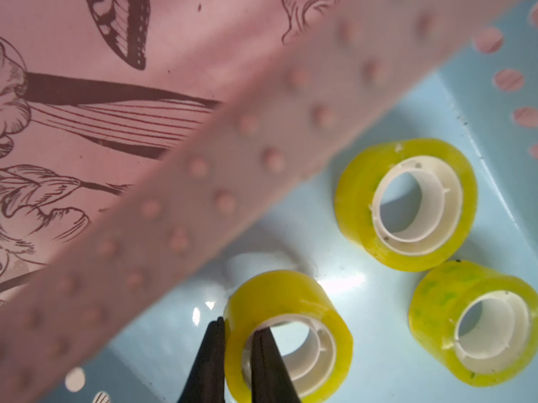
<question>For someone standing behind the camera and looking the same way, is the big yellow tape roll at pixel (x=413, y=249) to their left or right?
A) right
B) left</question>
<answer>A</answer>
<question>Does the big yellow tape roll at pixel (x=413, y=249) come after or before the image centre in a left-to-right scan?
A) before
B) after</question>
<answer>B</answer>
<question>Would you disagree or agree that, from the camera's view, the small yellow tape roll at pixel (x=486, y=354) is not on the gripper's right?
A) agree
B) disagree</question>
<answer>B</answer>
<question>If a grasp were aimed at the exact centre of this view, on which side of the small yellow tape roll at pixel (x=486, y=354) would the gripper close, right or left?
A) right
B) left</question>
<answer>B</answer>
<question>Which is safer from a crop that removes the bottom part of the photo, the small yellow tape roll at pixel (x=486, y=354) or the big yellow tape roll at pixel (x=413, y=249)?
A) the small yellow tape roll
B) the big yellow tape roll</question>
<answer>B</answer>
